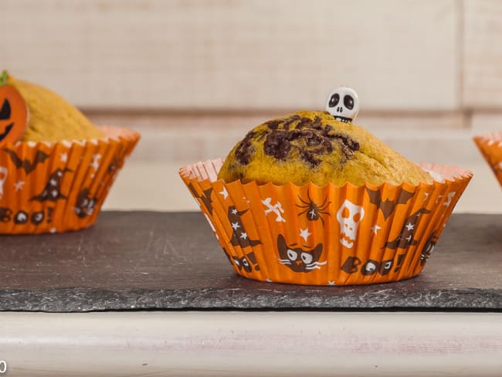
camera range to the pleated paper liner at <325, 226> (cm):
35.6
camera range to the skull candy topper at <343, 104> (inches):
14.7
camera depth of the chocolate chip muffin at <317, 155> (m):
0.359
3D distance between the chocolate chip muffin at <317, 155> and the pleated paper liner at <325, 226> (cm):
1.9
